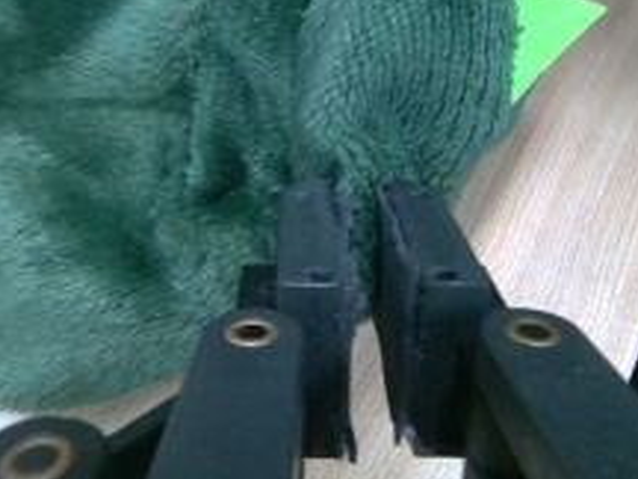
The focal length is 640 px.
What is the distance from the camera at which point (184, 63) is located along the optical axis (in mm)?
141

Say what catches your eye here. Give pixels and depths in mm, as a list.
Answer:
- green plush cloth (107,137): 138 mm

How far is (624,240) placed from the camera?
7.48 inches

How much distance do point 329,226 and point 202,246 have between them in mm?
54

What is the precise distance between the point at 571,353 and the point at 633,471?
0.015m

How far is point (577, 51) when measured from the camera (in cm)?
21.4

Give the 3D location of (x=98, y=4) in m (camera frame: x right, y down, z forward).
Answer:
(-0.049, -0.052, 0.137)

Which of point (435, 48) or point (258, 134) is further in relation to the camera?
point (258, 134)

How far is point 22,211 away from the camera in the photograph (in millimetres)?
123

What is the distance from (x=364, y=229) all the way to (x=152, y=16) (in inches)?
3.04

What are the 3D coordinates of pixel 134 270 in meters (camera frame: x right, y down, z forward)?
(-0.037, 0.006, 0.127)

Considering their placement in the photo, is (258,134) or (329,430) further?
(258,134)

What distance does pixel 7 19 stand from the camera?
5.05 inches

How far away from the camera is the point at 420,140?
0.100 meters

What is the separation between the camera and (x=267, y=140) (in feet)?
0.457

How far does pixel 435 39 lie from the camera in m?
0.097
